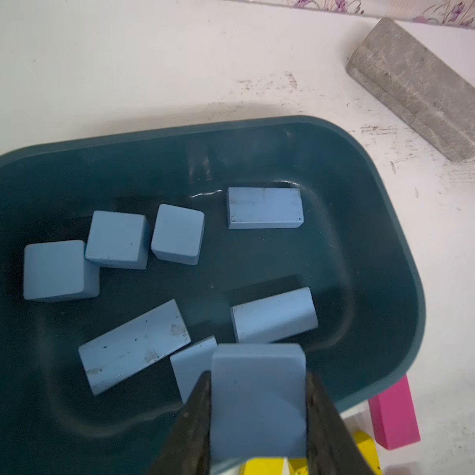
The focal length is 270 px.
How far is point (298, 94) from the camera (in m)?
0.274
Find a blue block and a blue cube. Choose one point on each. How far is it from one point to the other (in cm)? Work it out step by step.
Blue block: pixel (239, 439), depth ≈ 7.8 cm
Blue cube: pixel (59, 276), depth ≈ 15.6 cm
Difference across the image ≈ 11.5 cm
Depth difference = 15.6 - 7.8 = 7.8 cm
Distance = sqrt(difference across the image^2 + depth difference^2) = sqrt(11.5^2 + 7.8^2) = 13.9 cm
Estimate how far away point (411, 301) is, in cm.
17.1
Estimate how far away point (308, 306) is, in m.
0.199
